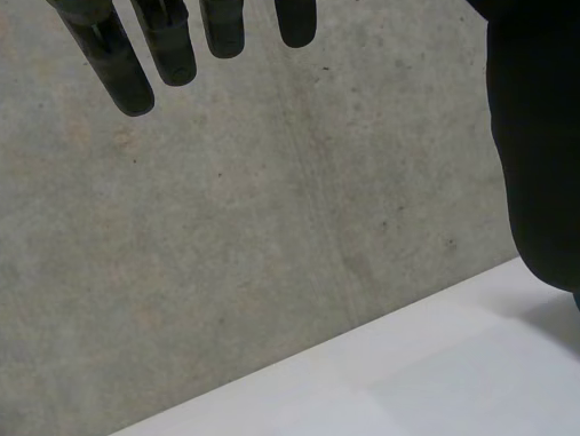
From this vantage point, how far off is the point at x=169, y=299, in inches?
27.3
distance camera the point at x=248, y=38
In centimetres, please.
67.5
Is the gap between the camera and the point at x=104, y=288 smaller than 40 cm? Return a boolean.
false
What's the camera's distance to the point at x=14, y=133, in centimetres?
62.0
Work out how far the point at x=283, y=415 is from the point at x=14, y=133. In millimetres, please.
526
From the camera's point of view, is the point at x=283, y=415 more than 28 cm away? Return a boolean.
true
